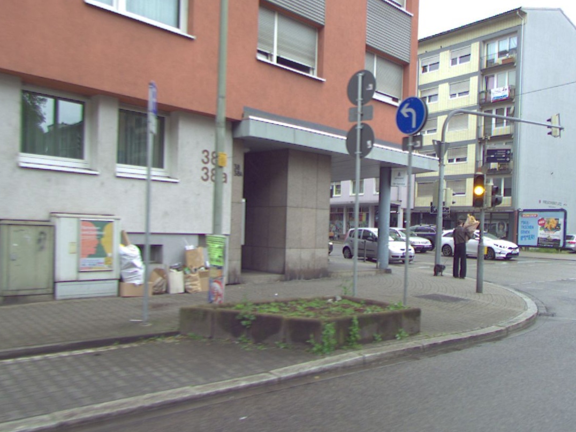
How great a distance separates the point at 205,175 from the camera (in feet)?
37.4

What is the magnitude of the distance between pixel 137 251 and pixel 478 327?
21.1 ft

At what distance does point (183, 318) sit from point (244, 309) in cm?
89

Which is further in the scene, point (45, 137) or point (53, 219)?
point (45, 137)

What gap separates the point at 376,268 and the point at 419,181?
35025 mm

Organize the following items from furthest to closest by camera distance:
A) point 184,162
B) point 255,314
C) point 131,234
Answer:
point 184,162 > point 131,234 > point 255,314

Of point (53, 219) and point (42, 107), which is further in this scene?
point (42, 107)

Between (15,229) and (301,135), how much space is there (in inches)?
256

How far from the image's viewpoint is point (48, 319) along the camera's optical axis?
7.23 meters

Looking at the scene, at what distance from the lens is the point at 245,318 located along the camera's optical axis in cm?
677

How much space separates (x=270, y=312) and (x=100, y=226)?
433cm

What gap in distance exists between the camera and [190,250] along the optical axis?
35.7ft

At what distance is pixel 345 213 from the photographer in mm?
55712

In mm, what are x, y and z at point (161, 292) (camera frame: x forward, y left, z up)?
(10363, 2463, -1443)

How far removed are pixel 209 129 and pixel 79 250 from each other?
3.82 metres

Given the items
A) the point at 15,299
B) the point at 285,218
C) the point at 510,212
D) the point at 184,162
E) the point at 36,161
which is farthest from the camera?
the point at 510,212

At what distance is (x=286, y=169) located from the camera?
13243mm

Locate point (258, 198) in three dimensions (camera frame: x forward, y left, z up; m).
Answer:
(13.99, 0.77, 0.44)

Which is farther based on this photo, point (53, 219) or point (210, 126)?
point (210, 126)

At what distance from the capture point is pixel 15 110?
8.80 m

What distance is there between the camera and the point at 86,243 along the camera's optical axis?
30.5 feet

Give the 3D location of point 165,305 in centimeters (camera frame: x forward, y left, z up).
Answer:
(870, 201, -143)

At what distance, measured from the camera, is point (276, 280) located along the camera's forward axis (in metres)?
12.7
